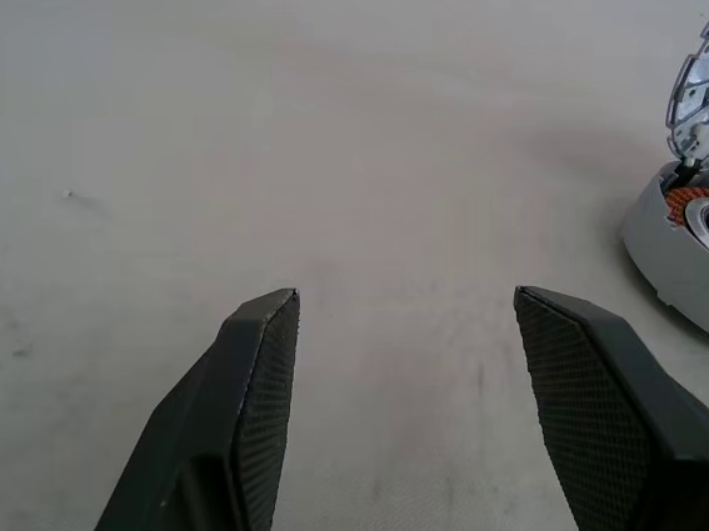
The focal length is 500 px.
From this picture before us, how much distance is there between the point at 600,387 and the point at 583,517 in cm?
2.1

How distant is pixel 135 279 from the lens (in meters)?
0.143

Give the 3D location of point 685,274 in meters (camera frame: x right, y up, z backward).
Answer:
(0.123, -0.003, -0.182)

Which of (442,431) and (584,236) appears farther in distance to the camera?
(584,236)

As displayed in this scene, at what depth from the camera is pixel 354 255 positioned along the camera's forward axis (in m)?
0.174

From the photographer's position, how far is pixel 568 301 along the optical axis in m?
0.089

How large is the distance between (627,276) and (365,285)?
0.117 m

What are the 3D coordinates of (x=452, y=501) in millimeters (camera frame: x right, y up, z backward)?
(25, -60, -125)

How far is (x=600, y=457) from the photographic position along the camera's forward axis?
6.9 centimetres

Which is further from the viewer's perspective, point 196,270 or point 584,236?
point 584,236

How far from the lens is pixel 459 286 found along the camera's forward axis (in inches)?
6.98

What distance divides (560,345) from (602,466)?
0.021m

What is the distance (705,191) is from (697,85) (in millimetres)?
48

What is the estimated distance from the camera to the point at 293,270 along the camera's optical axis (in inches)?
6.33

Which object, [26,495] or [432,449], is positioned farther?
[432,449]

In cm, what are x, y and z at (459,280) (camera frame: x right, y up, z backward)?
(3.8, -0.5, -17.9)

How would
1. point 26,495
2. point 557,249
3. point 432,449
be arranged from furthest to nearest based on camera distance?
point 557,249 → point 432,449 → point 26,495

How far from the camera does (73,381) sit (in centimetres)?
11.8

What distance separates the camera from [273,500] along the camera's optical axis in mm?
79

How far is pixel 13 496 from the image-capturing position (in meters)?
0.100

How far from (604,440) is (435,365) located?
84 mm

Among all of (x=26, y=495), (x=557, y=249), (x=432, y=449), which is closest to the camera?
(x=26, y=495)

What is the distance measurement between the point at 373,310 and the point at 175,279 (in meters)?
0.061
